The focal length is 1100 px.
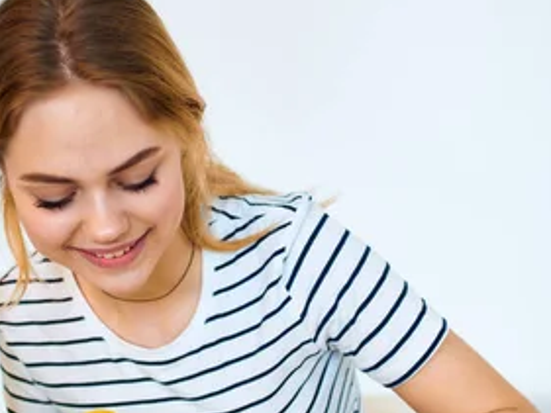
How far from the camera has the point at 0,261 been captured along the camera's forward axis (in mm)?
2104

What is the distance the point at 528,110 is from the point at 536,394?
514 millimetres

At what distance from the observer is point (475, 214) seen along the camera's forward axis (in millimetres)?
1994

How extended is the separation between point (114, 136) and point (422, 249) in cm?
114

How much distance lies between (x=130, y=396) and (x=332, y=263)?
0.83 feet

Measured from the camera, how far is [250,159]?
2.06 meters

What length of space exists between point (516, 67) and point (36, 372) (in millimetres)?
1142

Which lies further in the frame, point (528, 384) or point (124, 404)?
point (528, 384)

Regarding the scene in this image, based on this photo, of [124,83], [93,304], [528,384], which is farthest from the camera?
[528,384]

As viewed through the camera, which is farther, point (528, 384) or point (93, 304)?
point (528, 384)

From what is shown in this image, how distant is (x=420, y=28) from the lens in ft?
6.61

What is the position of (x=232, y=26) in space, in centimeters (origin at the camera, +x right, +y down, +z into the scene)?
(-8, -34, 206)

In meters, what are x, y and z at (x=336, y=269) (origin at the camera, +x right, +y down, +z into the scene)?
(0.06, 0.06, 1.11)

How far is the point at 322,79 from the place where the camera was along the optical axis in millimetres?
2040

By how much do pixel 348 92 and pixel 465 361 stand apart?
1039 mm

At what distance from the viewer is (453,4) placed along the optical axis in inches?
78.9

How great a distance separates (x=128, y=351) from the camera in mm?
1132

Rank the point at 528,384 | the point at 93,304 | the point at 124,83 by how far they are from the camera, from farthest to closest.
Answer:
the point at 528,384
the point at 93,304
the point at 124,83

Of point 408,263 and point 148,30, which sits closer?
point 148,30

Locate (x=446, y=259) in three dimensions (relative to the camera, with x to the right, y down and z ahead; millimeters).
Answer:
(311, 96, 2001)

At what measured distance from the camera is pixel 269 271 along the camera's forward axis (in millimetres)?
1142

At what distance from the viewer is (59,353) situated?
1160mm

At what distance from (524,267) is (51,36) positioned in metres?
1.21
